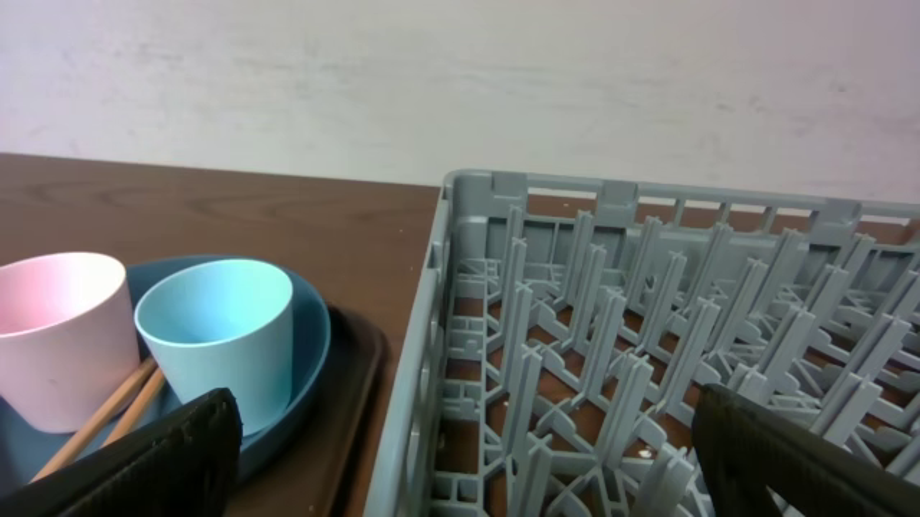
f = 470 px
(1) If you scanned the image starting at its right edge, which would you reach last, the pink cup at [68, 338] or the light blue cup at [212, 315]?
A) the pink cup B) the light blue cup
Solution: A
(2) If someone looks at this photo as it is, which side, left or right, should they search for the light blue cup at [212, 315]?
A) left B) right
Solution: A
(3) Which half of the photo, right or left, would you crop off to keep the pink cup at [68, 338]?
A) right B) left
Solution: A
